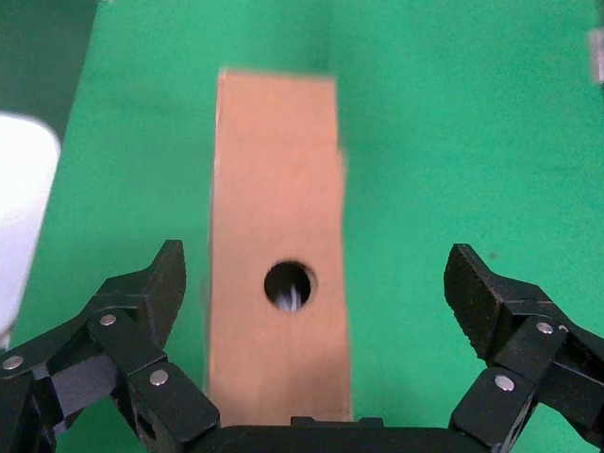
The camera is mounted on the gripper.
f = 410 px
### which one is more distant point [191, 361] or point [601, 109]
point [601, 109]

### How far is it from point [107, 221] over to point [601, 109] in m? Digits only.
0.512

### depth check: point [107, 221] vs point [6, 71], which is farther
point [6, 71]

### How much distance lies between point [387, 337] and point [6, 71], point to point in m? Digits only.
1.254

### From the camera's point of view, is point [387, 337] more than 0.3m away? Yes or no?
yes

